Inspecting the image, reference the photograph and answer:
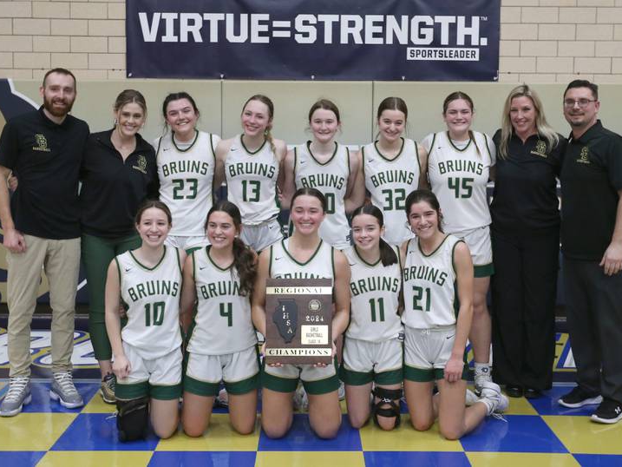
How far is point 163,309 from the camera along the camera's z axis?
3.56 m

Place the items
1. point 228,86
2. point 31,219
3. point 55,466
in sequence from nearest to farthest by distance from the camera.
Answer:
point 55,466
point 31,219
point 228,86

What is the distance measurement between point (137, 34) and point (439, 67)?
8.53 feet

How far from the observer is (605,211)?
382cm

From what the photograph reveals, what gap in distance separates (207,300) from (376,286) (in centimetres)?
89

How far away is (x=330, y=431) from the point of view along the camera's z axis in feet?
11.5

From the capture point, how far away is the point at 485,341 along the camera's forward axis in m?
4.12

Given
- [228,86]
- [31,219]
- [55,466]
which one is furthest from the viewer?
[228,86]

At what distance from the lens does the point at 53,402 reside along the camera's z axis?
159 inches

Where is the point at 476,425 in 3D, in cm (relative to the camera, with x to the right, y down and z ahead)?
(88, 101, 364)

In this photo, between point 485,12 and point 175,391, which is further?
point 485,12

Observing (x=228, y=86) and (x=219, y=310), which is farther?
(x=228, y=86)

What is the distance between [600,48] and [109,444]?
16.7 feet

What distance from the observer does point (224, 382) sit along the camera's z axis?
3.60m

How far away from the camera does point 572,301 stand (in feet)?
13.2

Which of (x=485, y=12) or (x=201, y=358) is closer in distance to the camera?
(x=201, y=358)

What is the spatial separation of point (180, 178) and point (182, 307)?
82 cm

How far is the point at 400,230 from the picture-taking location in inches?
160

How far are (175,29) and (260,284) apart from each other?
3132mm

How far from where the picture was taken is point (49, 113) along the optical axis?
3.91 meters

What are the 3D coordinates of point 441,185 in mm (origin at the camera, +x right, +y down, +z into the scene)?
(768, -284, 4064)

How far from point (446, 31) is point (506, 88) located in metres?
0.70

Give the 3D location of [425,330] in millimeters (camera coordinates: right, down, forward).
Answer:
(597, 504, 3589)
